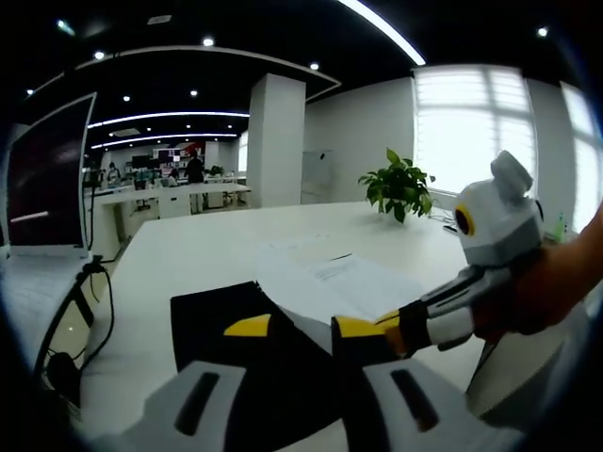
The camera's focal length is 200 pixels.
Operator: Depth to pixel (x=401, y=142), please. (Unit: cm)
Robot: From where the picture was taken, pixel (x=401, y=142) is about 238.5 cm away.
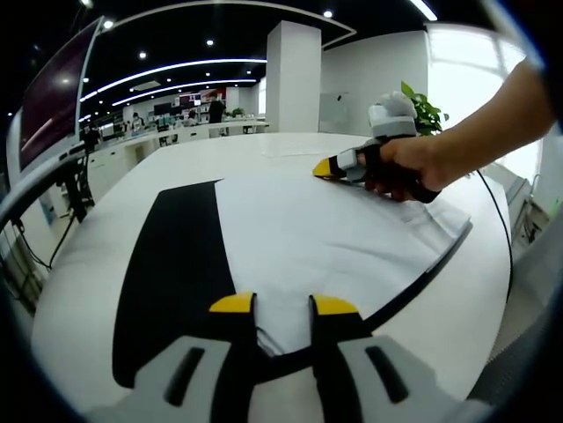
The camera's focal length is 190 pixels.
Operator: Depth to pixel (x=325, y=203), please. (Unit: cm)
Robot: From where the picture was taken, pixel (x=325, y=203) is about 24.0 cm away.
